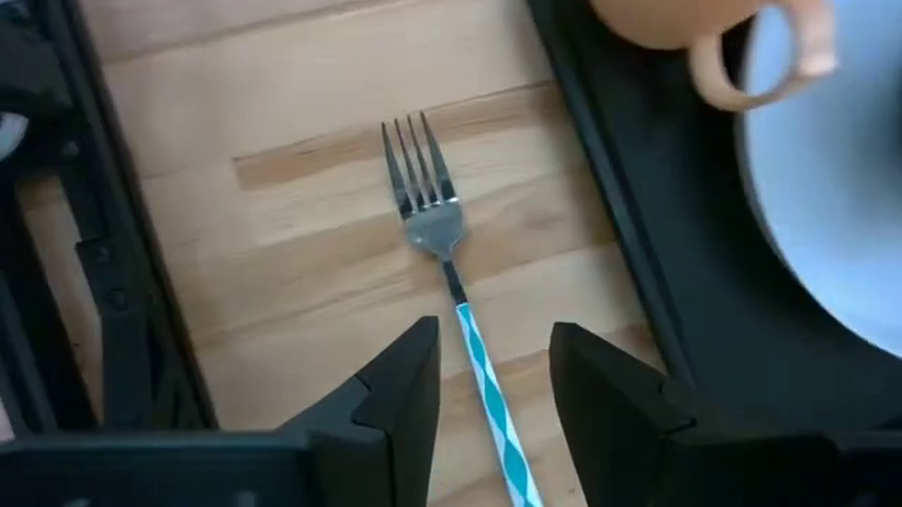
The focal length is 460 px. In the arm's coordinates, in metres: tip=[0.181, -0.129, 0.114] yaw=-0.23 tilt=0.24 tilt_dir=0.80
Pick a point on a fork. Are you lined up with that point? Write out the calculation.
Fork: at (430, 224)
Going straight down, the gripper lands at: (446, 263)
Offset right in the image ≈ -0.008 m
Offset up in the image ≈ 0.020 m
Image right, in the arm's axes = (cos(yaw), sin(yaw)) = (cos(-0.23), sin(-0.23)) = (0.974, -0.228)
Image up, in the arm's axes = (-sin(yaw), cos(yaw)) = (0.228, 0.974)
Move = offset right * image right + offset up * image up = -0.008 * (0.974, -0.228) + 0.020 * (0.228, 0.974) = (-0.003, 0.021) m
Goal = tip + move = (0.181, -0.129) + (-0.003, 0.021) = (0.178, -0.108) m
Distance to move = sqrt((-0.003)^2 + 0.021^2) = 0.021 m
Lined up (within 0.02 m)? 0.021 >= 0.02, so no
